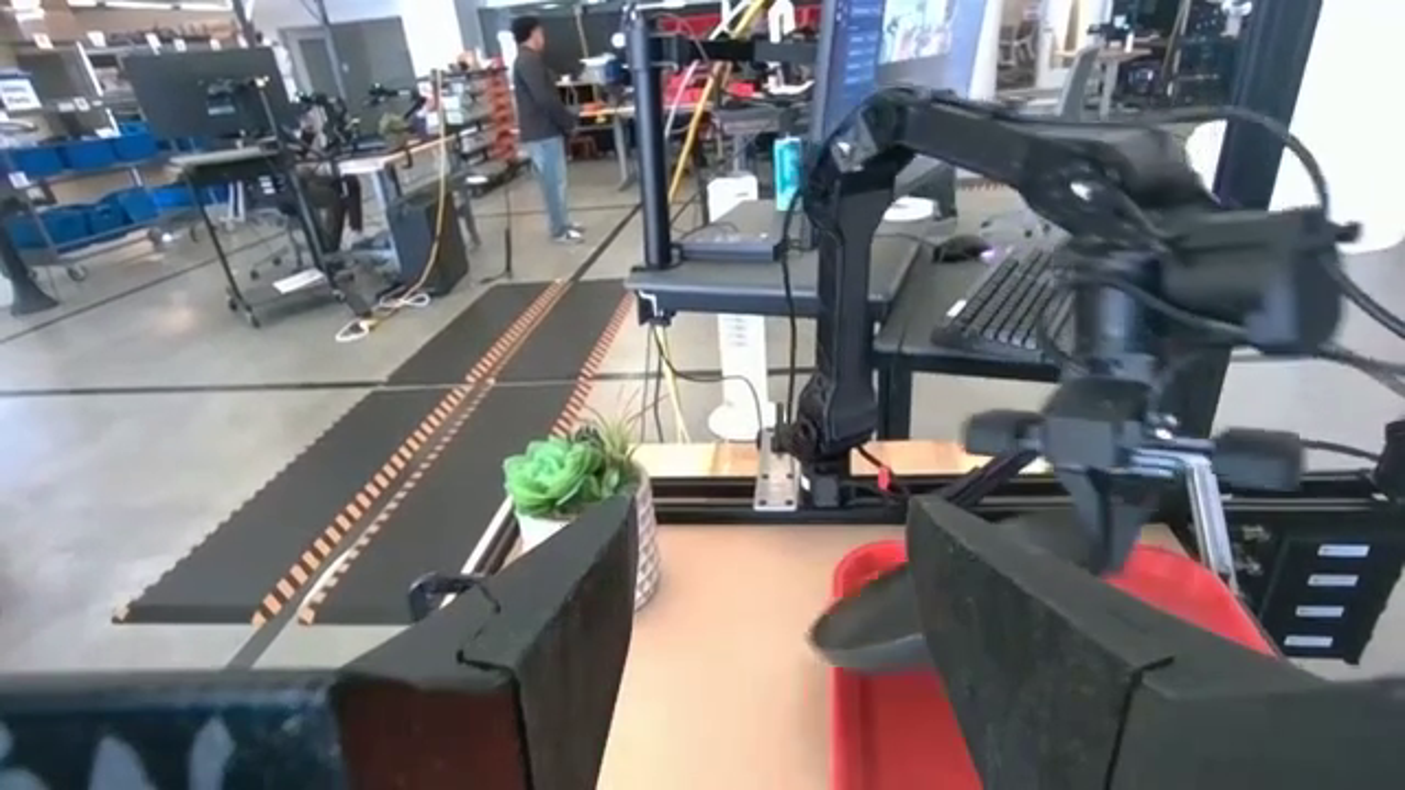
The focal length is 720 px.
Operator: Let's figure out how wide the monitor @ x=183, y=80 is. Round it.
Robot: 46 cm
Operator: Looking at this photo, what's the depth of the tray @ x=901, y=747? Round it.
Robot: 54 cm
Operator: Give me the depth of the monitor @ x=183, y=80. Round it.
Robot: 391 cm
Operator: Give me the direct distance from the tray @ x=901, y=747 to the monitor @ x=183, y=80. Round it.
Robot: 500 cm
